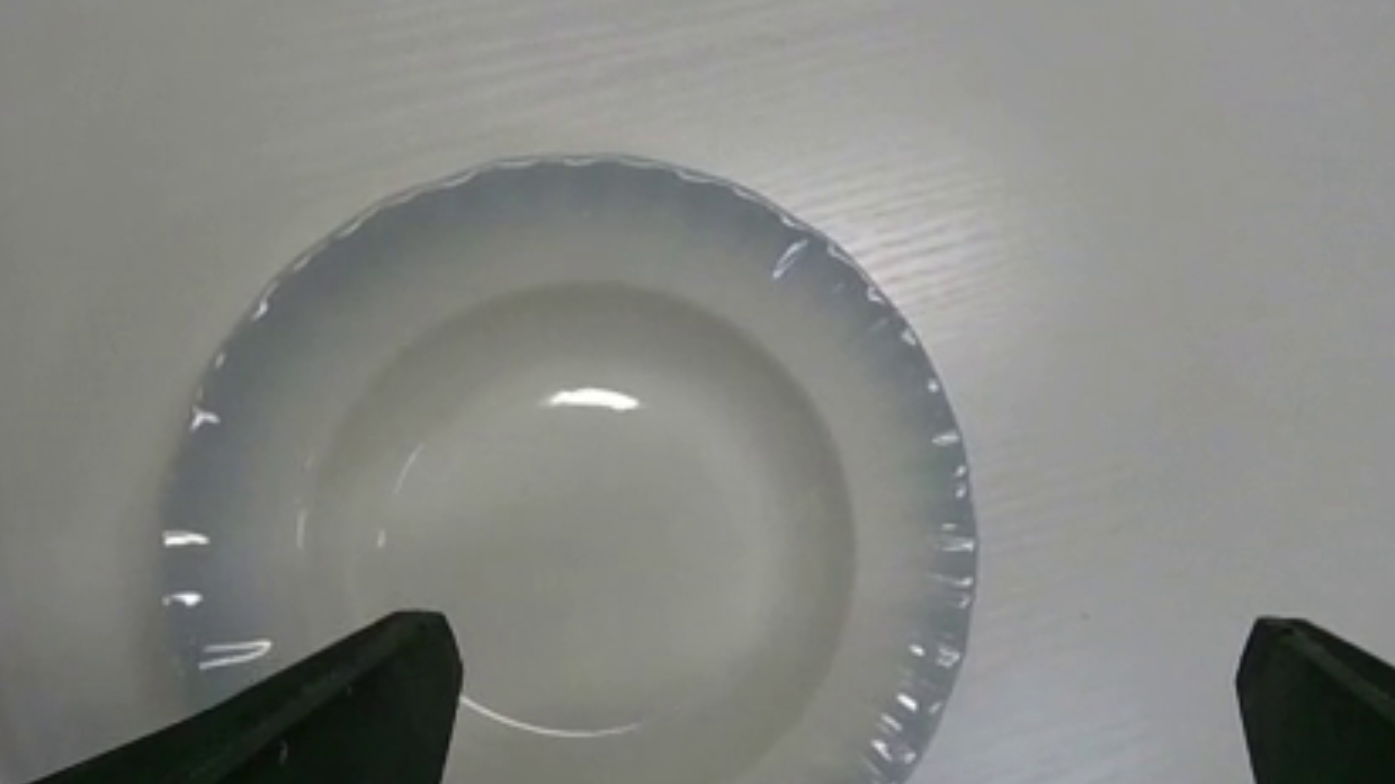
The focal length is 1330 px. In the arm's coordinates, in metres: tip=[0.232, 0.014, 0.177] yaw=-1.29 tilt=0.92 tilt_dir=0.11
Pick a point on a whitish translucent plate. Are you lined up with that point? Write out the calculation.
Whitish translucent plate: at (589, 407)
Where the gripper would land if lowered vertically: (678, 576)
Gap right in the image: about -0.022 m
Gap up in the image: about 0.043 m
Image right, in the arm's axes = (cos(yaw), sin(yaw)) = (cos(-1.29), sin(-1.29)) = (0.277, -0.961)
Image up, in the arm's axes = (-sin(yaw), cos(yaw)) = (0.961, 0.277)
Move = gap right * image right + gap up * image up = -0.022 * (0.277, -0.961) + 0.043 * (0.961, 0.277) = (0.035, 0.033) m
Goal = tip + move = (0.232, 0.014) + (0.035, 0.033) = (0.267, 0.047) m
Length of the move = sqrt(0.035^2 + 0.033^2) = 0.048 m
Lined up (within 0.02 m)? 0.048 >= 0.02, so no
